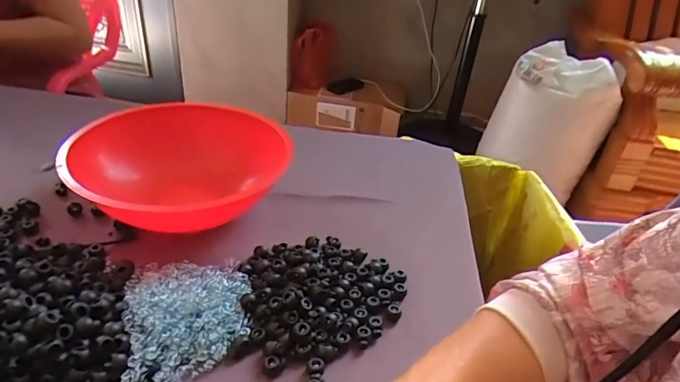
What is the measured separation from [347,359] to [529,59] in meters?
1.434

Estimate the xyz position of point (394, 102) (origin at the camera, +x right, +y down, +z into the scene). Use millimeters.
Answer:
(220, -360, 1853)

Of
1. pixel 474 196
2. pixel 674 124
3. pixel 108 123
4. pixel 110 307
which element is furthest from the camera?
pixel 674 124

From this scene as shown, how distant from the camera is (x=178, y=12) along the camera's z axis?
1.620 m

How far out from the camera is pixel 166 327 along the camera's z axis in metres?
0.380

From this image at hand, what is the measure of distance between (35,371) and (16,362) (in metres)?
0.014

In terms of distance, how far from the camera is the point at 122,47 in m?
1.874

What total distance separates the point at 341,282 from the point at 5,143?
0.553 m

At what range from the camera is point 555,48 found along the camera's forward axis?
63.54 inches

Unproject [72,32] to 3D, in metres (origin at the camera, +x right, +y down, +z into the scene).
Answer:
(-0.539, -0.319, 0.918)

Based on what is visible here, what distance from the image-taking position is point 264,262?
0.466 meters

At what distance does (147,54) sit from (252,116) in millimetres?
1456

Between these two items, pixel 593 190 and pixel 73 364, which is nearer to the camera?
pixel 73 364

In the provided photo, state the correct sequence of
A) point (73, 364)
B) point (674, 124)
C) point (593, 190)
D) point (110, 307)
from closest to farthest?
point (73, 364) < point (110, 307) < point (593, 190) < point (674, 124)

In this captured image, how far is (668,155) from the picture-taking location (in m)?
1.437

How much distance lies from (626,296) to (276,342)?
0.856 ft

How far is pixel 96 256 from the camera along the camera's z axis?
1.511 feet

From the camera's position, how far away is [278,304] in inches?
16.23

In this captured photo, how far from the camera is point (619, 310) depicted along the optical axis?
0.913ft

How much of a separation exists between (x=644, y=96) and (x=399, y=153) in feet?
3.235

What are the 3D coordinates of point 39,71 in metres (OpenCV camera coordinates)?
(-0.652, -0.260, 0.990)

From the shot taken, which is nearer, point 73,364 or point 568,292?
point 568,292
